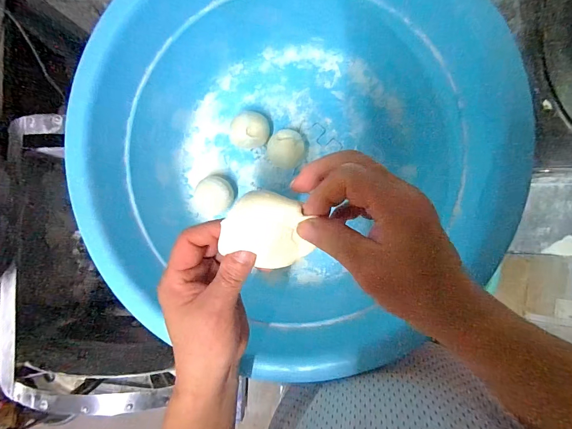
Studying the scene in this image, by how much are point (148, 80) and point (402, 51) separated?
13.30 inches

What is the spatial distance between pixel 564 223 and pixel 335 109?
1.126m

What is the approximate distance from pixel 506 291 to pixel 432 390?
1.352 meters

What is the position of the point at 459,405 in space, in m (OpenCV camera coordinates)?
(0.155, 0.171, 0.282)

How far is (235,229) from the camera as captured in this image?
24.3 cm

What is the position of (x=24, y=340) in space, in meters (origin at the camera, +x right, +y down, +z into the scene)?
(-0.547, 0.263, 0.659)

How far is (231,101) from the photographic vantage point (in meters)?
0.523

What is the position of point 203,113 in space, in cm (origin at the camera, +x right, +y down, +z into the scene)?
(-13.7, -16.9, 52.7)

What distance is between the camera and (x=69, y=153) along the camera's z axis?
375 millimetres

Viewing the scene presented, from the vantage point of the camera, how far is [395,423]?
0.888 ft

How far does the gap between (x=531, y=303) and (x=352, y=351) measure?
56.48 inches

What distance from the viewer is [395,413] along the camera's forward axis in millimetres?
280

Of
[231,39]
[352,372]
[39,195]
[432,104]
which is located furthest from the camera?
[39,195]

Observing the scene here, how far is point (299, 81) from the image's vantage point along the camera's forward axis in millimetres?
508

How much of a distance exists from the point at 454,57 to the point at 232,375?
0.399 meters

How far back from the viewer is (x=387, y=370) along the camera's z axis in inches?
13.26

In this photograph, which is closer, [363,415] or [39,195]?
[363,415]

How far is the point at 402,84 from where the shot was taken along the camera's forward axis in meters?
0.443

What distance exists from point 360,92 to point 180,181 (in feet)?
1.070

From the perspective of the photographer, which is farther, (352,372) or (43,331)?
(43,331)

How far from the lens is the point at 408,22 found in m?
0.369

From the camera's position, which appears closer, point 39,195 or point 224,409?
point 224,409

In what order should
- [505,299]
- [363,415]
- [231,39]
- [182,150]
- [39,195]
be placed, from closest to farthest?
[363,415], [231,39], [182,150], [39,195], [505,299]
